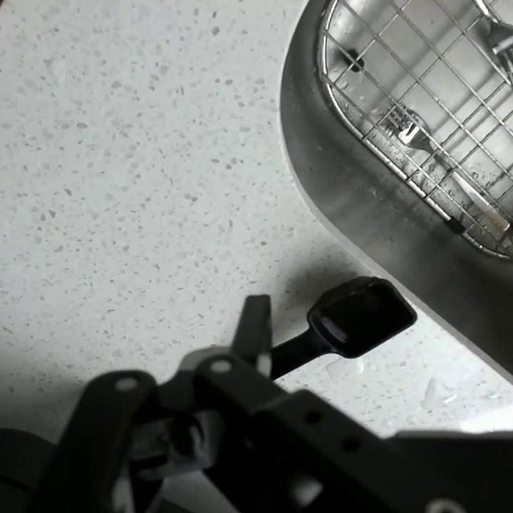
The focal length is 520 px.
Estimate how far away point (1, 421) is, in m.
0.361
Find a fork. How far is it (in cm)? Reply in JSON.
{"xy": [404, 123], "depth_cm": 50.0}
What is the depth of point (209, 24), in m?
0.243
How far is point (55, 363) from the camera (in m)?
0.337
